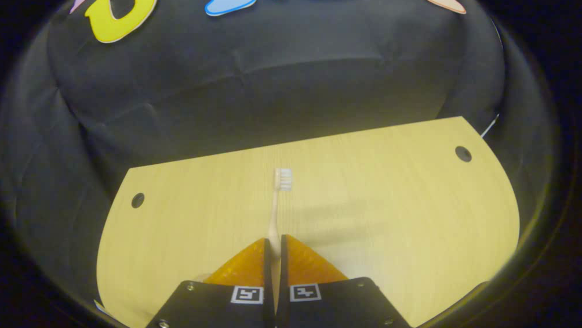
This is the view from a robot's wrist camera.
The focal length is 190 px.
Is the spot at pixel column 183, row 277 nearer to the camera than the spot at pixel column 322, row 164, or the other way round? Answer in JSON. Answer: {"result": "spot at pixel column 183, row 277"}
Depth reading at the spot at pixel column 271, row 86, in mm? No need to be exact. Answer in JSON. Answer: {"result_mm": 372}
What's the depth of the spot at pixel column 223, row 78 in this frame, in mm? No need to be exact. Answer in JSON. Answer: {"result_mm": 356}
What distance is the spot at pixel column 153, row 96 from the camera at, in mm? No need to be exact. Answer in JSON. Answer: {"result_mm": 372}
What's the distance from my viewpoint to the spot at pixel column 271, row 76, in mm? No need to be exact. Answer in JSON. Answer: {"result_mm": 355}
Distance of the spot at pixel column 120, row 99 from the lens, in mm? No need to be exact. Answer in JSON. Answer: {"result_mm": 362}
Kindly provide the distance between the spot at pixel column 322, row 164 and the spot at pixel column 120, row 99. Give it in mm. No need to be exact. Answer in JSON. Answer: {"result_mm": 607}
